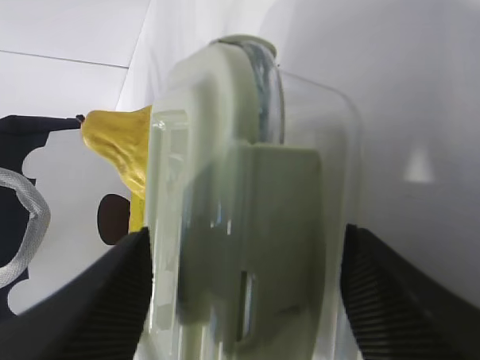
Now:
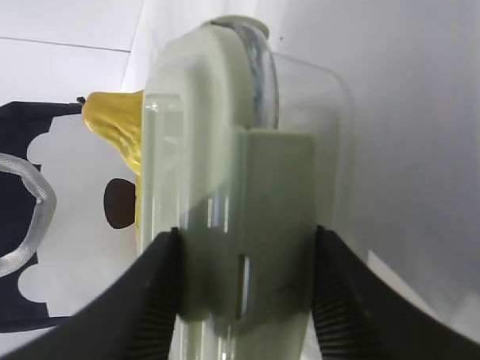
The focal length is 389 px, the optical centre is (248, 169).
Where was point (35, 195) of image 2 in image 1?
[29, 209]
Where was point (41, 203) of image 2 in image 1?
[35, 218]
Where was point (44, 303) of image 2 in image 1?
hidden
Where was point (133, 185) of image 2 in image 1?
[128, 202]
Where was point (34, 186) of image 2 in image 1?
[28, 200]
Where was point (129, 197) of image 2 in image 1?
[124, 213]
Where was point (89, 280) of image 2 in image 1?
hidden
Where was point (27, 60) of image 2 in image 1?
[24, 75]
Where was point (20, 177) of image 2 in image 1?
[14, 191]
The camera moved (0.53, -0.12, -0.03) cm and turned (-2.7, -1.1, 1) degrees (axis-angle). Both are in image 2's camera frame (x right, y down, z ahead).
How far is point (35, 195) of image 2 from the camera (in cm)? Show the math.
Match in image 1: (29, 209)
Lens distortion: small
With the camera's turn undone = (29, 209) rotated by (2.7, 1.1, -1) degrees = (40, 194)
Parallax in x = 40 - 35 = 5 px, too small to triangulate
Depth by eye ~ 35.3 cm
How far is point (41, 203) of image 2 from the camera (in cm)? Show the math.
Match in image 1: (35, 218)
Lens distortion: small
With the camera's turn undone = (35, 218) rotated by (2.7, 1.1, -1) degrees = (46, 203)
Parallax in x = 46 - 41 = 5 px, too small to triangulate
Depth by eye ~ 35.1 cm
